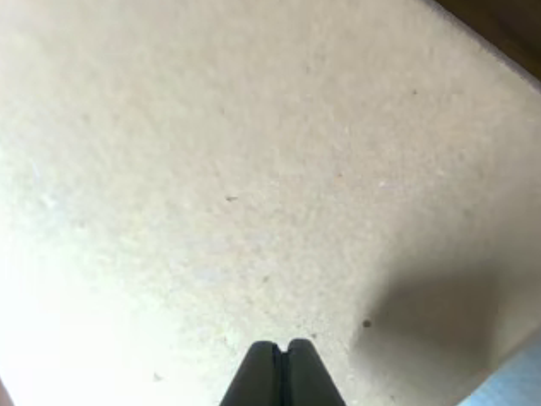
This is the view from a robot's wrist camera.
[request] Judging by depth only, is the spot at x=199, y=12 nearer to the viewer than the spot at x=398, y=293?
[reply] No
[request] The spot at x=351, y=141 or the spot at x=2, y=161, farther from camera?
[reply] The spot at x=2, y=161
[request] Need depth of the spot at x=11, y=242 from the camera. Roughly is fine.
[reply] About 16 cm
[request] With the spot at x=528, y=196 as zero, what's the depth of the spot at x=98, y=381? Roughly is fine.
[reply] About 4 cm
[request] I'd like to know the distance between the spot at x=11, y=242 and the spot at x=98, y=381. Roughly is fine.
[reply] About 5 cm
